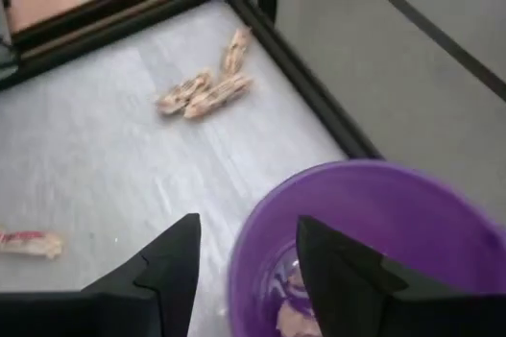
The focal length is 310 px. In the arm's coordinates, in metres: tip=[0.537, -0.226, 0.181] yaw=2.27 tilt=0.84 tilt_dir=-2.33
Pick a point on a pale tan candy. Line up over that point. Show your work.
Pale tan candy: pixel (294, 324)
Going straight down, the gripper lands at: (260, 290)
Error right in the picture ≈ 0.026 m
Error up in the picture ≈ -0.026 m
Picture right, in the arm's axes = (cos(yaw), sin(yaw)) = (cos(2.27), sin(2.27)) = (-0.644, 0.765)
Picture up, in the arm's axes = (-sin(yaw), cos(yaw)) = (-0.765, -0.644)
Move = error right * picture right + error up * picture up = 0.026 * (-0.644, 0.765) + (-0.026) * (-0.765, -0.644) = (0.003, 0.037) m
New position = tip + move = (0.537, -0.226) + (0.003, 0.037) = (0.540, -0.189) m
Distance to move = sqrt(0.003^2 + 0.037^2) = 0.037 m
Already lined up (within 0.02 m)? 0.037 >= 0.02, so no
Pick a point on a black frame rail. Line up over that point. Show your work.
Black frame rail: pixel (305, 86)
Going straight down, the gripper lands at: (260, 290)
Error right in the picture ≈ 0.059 m
Error up in the picture ≈ 0.205 m
Picture right, in the arm's axes = (cos(yaw), sin(yaw)) = (cos(2.27), sin(2.27)) = (-0.644, 0.765)
Picture up, in the arm's axes = (-sin(yaw), cos(yaw)) = (-0.765, -0.644)
Move = error right * picture right + error up * picture up = 0.059 * (-0.644, 0.765) + 0.205 * (-0.765, -0.644) = (-0.195, -0.087) m
New position = tip + move = (0.537, -0.226) + (-0.195, -0.087) = (0.342, -0.313) m
Distance to move = sqrt((-0.195)^2 + (-0.087)^2) = 0.214 m
Already lined up (within 0.02 m)? 0.214 >= 0.02, so no
